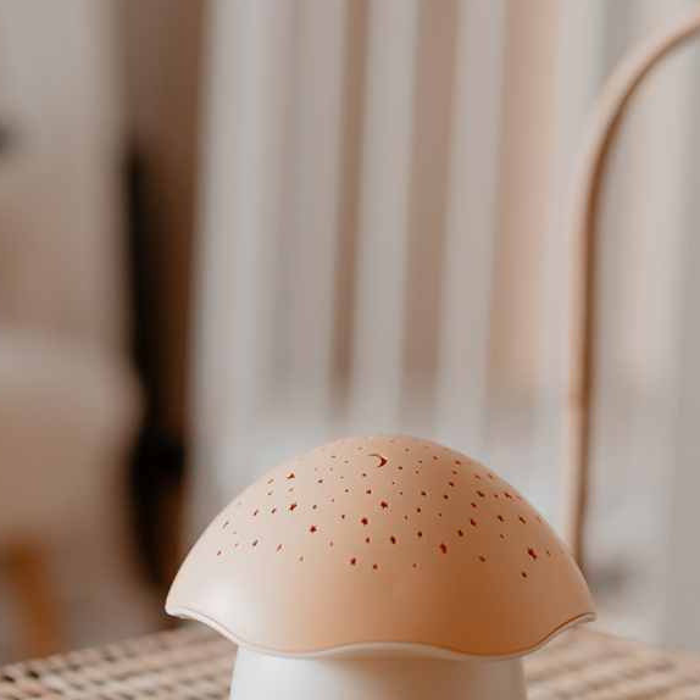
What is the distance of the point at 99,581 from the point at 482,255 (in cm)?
70

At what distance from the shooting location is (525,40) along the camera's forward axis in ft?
6.43

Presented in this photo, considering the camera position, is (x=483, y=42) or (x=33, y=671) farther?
(x=483, y=42)

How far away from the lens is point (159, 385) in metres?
2.19

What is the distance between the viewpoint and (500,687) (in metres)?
0.56

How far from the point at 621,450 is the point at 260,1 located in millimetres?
656

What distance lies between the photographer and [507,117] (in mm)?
1975

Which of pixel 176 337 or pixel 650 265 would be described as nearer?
pixel 650 265

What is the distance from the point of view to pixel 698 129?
1.26 metres

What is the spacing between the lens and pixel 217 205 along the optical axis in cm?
167

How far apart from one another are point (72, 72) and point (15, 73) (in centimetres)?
8

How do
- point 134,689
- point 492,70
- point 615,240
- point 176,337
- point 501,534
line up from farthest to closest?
point 176,337 → point 492,70 → point 615,240 → point 134,689 → point 501,534

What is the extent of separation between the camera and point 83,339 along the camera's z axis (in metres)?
1.89

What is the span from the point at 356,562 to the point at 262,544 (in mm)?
44

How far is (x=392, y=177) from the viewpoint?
1674 mm

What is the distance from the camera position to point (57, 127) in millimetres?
1913

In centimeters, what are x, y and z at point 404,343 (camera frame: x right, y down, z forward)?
(8, -1, 202)

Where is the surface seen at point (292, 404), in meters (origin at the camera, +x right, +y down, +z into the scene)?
(-0.07, 0.07, 1.68)

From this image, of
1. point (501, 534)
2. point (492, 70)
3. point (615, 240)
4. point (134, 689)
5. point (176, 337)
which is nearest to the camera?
point (501, 534)

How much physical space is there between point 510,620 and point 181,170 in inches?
68.5

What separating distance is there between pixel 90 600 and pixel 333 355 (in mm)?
474

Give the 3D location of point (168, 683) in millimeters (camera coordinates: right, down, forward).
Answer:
(-94, 172, 699)
